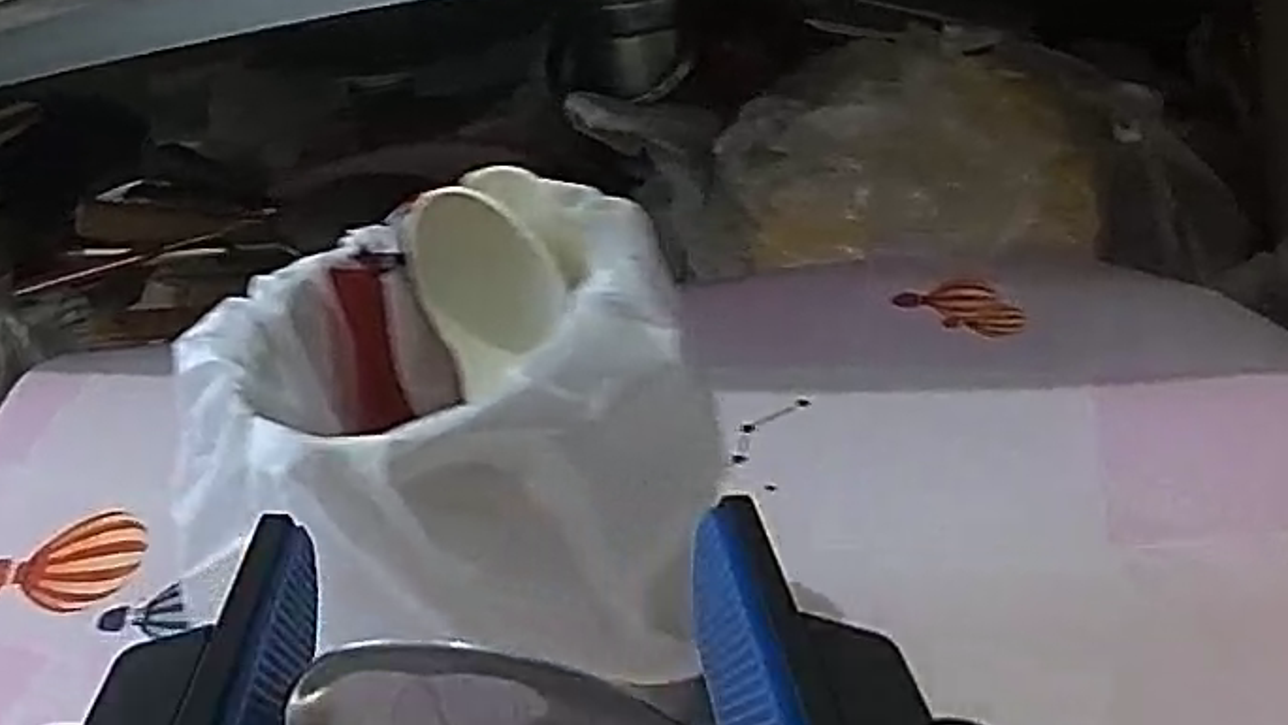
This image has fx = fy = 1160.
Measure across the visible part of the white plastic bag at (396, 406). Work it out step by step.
Real size ~ 13.5 cm
Endpoints: (178, 378), (721, 450)
Apparent size = sqrt((721 - 178)**2 + (450 - 378)**2) = 548 px
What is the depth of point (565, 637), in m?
0.259
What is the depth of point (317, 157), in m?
0.889
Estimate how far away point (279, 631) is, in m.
0.104
